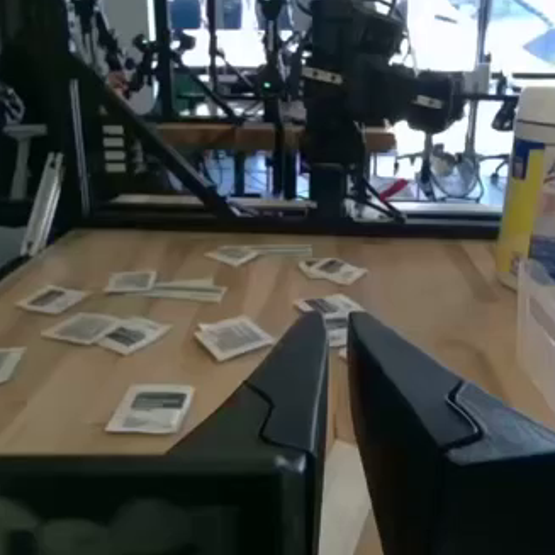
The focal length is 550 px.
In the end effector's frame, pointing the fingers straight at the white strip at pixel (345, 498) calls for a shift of 1.8 centimetres right and 18.9 centimetres down.
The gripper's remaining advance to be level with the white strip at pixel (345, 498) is 14.9 centimetres.
